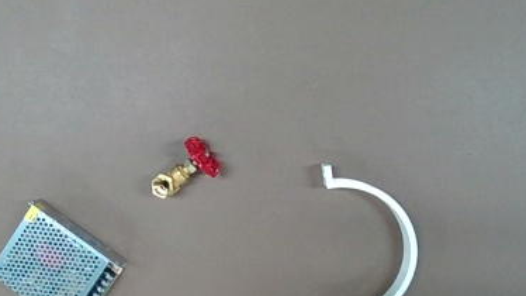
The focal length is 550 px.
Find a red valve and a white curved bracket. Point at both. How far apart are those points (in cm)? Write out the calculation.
Red valve: pixel (203, 158), depth ≈ 59.0 cm
White curved bracket: pixel (400, 285), depth ≈ 60.6 cm
Offset in the image plane ≈ 26.0 cm
Depth offset = 60.6 - 59.0 = 1.6 cm
Straight-line distance = √(offset in the image plane² + depth offset²) = √(26.0² + 1.6²) = 26.0 cm
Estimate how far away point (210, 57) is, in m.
0.614
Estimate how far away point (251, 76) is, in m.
0.613
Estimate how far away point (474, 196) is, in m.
0.606
